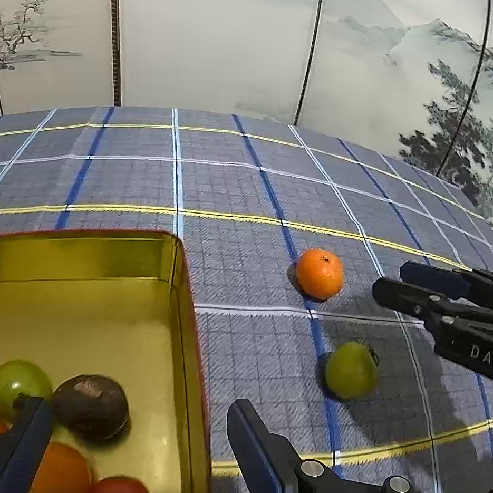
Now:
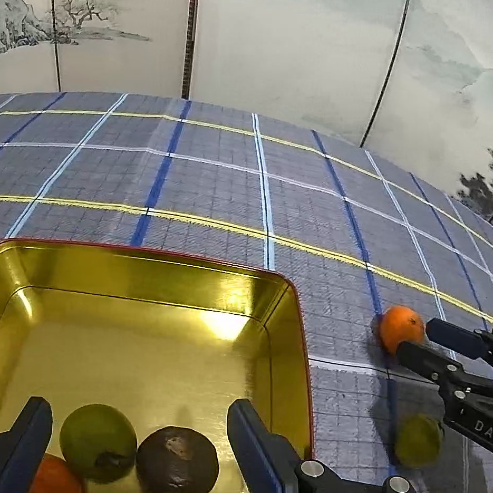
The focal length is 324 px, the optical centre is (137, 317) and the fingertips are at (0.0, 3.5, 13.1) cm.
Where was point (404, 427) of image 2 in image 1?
[334, 361]
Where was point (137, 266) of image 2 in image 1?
[52, 248]
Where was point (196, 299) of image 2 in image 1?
[108, 270]
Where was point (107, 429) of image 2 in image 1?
[23, 377]
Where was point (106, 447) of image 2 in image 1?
[21, 391]
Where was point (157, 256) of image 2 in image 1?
[67, 235]
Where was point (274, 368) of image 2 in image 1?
[181, 319]
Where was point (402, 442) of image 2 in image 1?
[333, 375]
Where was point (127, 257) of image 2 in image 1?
[42, 240]
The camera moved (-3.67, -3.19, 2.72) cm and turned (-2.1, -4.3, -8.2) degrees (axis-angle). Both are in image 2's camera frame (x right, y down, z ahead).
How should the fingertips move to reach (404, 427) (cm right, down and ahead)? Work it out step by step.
Same point in image 1: (334, 361)
Lens distortion: too large to triangulate
Depth ≈ 15.8 cm
Right of the camera ≈ 18.6 cm
Down from the camera ≈ 7.6 cm
Offset = (right, down, depth) − fingertips = (18.6, 7.6, 15.8) − (0.0, 3.5, 13.1) = (18.6, 4.1, 2.7) cm
Between the fingers? no
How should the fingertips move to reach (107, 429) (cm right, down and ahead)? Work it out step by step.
Same point in image 1: (23, 377)
Lens distortion: small
With the camera's turn undone = (23, 377) rotated by (2.1, 4.3, 8.2) degrees = (44, 349)
Shift in y = 349 − 429 = -80 px
Pixels from centre = 349 − 317 = 32 px
Depth = (focal length × move down − pixels from centre × move ahead) / shift = (324 × (-3.19) − 32 × 2.72) / (-80) = (-1033.56 − 87.04) / (-80) = -1120.6 / (-80) = 14.0 cm
Right of the camera ≈ -1.3 cm
Down from the camera ≈ 5.0 cm
Offset = (right, down, depth) − fingertips = (-1.3, 5.0, 14.0) − (0.0, 3.5, 13.1) = (-1.3, 1.5, 0.9) cm
Between the fingers? maybe
